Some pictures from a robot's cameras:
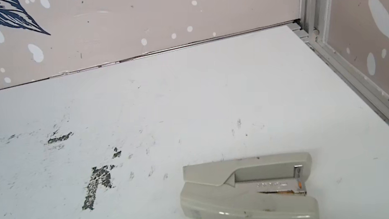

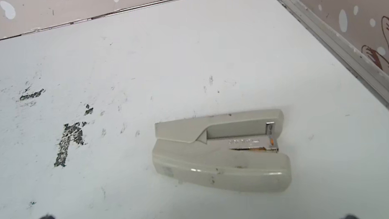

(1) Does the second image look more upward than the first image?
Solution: no
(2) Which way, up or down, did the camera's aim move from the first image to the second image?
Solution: down
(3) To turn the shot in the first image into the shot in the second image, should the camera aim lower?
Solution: yes
